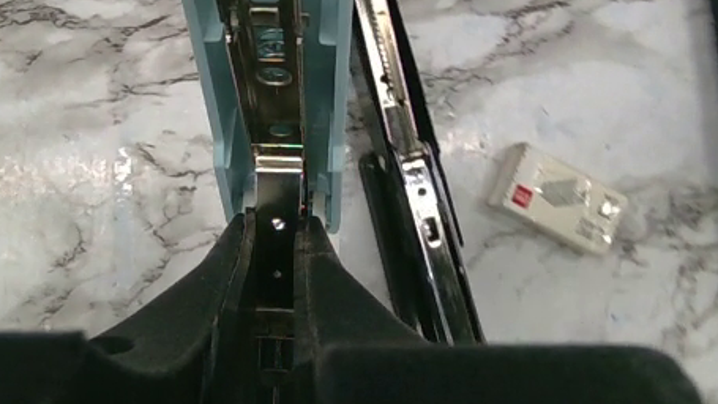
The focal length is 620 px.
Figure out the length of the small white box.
5.6 centimeters

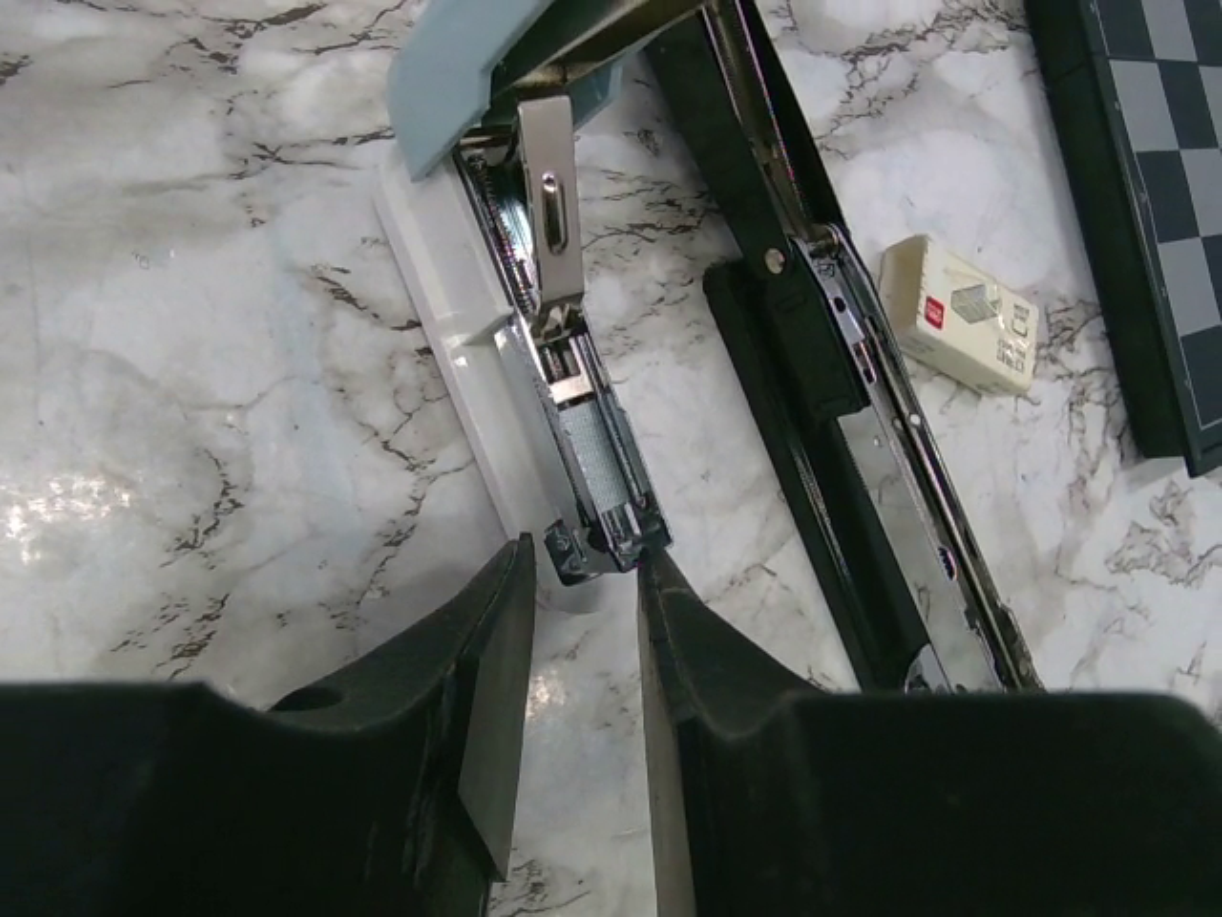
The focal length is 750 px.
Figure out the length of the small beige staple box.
5.7 centimeters

